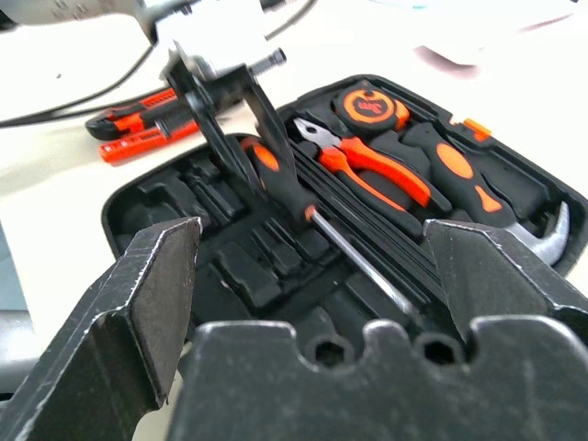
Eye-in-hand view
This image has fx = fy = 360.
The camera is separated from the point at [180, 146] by 366 mm.
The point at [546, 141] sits 351 mm from the camera.
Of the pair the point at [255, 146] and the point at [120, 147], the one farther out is the point at [120, 147].
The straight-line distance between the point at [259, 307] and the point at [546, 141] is 324 mm.
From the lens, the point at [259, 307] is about 223 mm away.
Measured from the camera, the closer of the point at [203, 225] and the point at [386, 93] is the point at [203, 225].
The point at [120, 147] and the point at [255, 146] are 161 mm apart.
